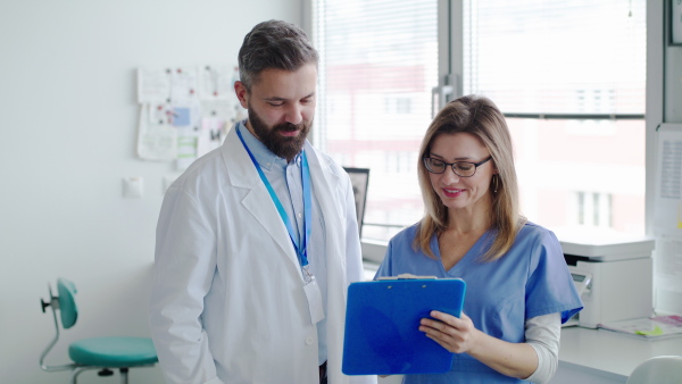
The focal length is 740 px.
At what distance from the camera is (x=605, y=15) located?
2.73 m

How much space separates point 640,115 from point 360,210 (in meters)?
1.27

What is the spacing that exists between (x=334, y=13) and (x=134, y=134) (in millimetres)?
1220

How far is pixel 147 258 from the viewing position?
11.8 ft

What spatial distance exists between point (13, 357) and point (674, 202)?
2.78m

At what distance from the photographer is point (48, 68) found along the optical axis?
10.7 feet

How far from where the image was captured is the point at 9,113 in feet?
10.4

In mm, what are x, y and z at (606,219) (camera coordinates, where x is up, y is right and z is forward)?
(-112, 1067, 2973)

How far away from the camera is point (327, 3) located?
3920mm

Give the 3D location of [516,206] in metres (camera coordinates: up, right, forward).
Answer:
(-0.03, 0.41, 1.73)

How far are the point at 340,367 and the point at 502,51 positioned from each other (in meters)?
1.80

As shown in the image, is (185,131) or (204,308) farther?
(185,131)

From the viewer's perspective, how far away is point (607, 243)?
2.44 m

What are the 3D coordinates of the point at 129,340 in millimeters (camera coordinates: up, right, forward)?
(-639, -913, 3184)

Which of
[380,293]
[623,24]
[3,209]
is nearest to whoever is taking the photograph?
[380,293]

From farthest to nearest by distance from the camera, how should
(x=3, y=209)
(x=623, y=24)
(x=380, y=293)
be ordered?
(x=3, y=209) > (x=623, y=24) > (x=380, y=293)

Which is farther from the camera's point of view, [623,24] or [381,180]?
[381,180]

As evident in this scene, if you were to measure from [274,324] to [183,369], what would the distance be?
0.73ft

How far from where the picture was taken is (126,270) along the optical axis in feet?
11.6

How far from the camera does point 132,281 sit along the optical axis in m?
3.55

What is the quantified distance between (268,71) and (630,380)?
1.12 metres

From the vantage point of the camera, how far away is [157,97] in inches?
140

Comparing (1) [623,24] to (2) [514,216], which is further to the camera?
(1) [623,24]
